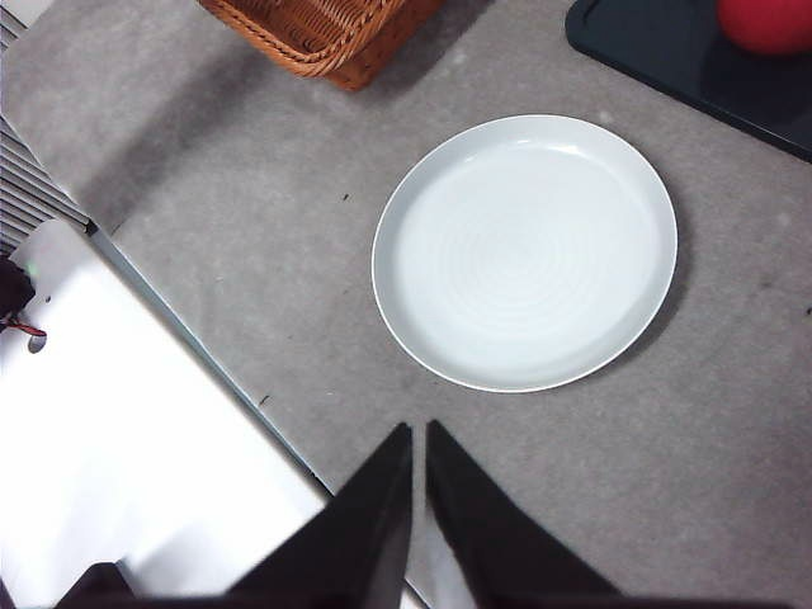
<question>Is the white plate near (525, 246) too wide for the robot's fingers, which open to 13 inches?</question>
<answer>No.</answer>
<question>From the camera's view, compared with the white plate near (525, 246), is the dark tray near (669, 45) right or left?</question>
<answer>Right.</answer>
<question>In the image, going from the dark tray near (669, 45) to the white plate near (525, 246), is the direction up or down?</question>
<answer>Down.</answer>
